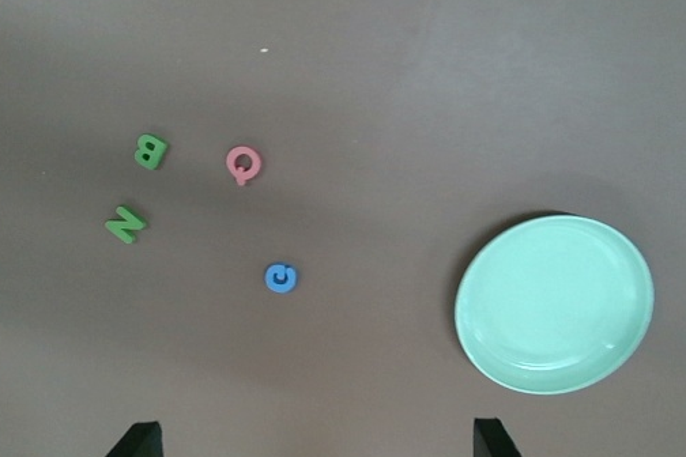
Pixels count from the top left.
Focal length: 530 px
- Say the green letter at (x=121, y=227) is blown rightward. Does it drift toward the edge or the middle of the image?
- The middle.
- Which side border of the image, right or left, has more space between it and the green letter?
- Right.
